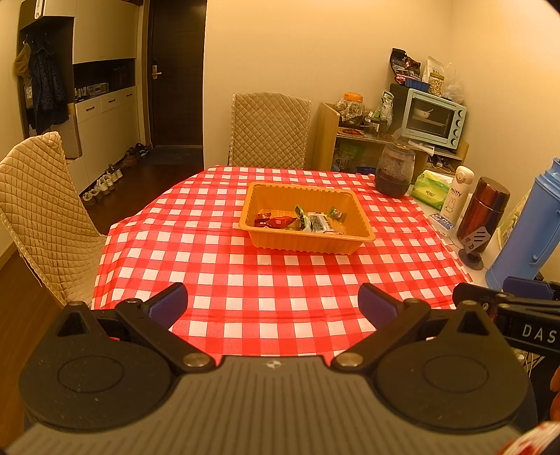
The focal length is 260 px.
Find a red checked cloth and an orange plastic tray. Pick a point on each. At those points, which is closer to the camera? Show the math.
Red checked cloth: at (266, 280), depth ≈ 47.7 cm
Orange plastic tray: at (360, 217), depth ≈ 57.4 cm
Depths: 47.7 < 57.4
Closer to the camera: red checked cloth
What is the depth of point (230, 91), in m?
1.467
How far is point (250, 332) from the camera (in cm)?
38.0
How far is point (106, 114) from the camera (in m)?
2.126
